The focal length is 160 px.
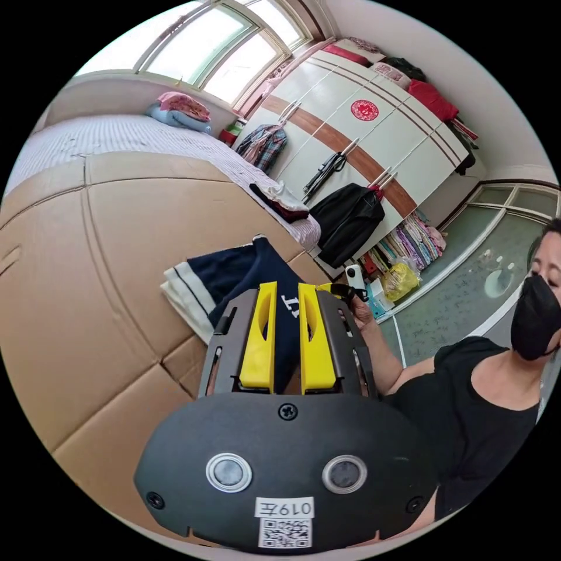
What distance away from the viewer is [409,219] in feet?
5.968

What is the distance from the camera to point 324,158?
1886 mm

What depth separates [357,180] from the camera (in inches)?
72.10

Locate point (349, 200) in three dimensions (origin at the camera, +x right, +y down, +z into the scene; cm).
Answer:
(84.6, -108.4, 187.5)

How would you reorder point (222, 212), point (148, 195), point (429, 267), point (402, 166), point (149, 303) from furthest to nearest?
point (429, 267) > point (402, 166) > point (222, 212) > point (148, 195) > point (149, 303)

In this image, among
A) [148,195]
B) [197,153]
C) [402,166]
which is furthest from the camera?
[402,166]

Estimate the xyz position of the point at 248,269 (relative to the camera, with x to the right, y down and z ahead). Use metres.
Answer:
(-0.091, -0.037, 0.418)

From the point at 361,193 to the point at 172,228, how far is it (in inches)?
84.81

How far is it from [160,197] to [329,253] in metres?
2.018

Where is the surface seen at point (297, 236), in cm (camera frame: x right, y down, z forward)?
(7.8, -27.6, 94.4)

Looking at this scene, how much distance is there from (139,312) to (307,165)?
2.589 m

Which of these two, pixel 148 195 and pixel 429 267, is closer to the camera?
pixel 148 195

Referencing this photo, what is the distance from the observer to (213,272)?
1.099ft

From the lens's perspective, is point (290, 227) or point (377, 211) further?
point (377, 211)

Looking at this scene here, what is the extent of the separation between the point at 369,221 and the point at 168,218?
212.5cm

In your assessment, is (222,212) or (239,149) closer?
(222,212)

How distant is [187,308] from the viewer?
0.257 metres

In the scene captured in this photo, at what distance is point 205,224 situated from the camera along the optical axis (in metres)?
0.478

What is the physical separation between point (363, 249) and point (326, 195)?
0.930 metres

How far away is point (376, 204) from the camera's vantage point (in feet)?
5.704

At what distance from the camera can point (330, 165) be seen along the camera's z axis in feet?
6.051

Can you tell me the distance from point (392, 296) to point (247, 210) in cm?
210.2

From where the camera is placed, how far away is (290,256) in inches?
27.99
